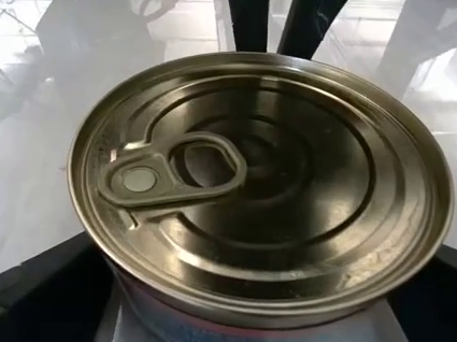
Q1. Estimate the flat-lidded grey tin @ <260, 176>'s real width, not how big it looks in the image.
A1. About 81 mm.

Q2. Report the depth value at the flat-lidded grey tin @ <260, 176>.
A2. About 79 mm.

